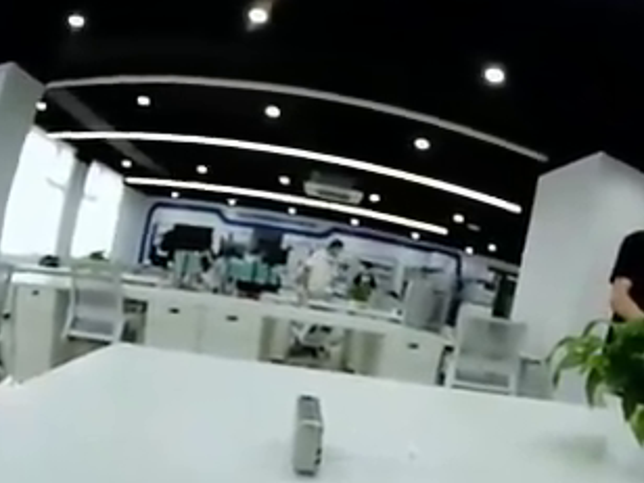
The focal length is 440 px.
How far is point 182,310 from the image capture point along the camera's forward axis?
8.741 feet

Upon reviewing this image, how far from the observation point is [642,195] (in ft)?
9.279

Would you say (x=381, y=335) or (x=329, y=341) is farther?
(x=329, y=341)

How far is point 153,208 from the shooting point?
638.4 cm

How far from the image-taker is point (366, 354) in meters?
2.975

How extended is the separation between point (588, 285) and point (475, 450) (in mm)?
2676

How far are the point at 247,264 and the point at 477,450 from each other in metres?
5.239

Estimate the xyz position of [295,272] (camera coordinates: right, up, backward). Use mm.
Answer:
(-323, -378, -5516)

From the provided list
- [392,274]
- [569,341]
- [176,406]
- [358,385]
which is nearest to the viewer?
[176,406]

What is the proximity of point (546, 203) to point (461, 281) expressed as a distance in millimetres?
1726

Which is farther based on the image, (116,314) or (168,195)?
(168,195)

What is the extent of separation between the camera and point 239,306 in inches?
106.27

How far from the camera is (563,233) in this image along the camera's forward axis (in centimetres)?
316.8

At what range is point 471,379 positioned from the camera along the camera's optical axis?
2.748m

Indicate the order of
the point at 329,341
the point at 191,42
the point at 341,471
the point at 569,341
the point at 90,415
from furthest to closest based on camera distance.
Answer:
1. the point at 329,341
2. the point at 191,42
3. the point at 569,341
4. the point at 90,415
5. the point at 341,471

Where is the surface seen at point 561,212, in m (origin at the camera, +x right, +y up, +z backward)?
(1.947, 0.333, -3.320)

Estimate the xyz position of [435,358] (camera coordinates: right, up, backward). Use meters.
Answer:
(0.731, -0.753, -2.695)

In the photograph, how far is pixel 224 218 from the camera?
5.972m

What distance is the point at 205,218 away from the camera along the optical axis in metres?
6.043

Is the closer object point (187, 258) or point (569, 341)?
point (569, 341)

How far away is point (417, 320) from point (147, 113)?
12.979ft

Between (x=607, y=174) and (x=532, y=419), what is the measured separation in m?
2.806

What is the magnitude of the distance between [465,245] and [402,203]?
0.940 metres
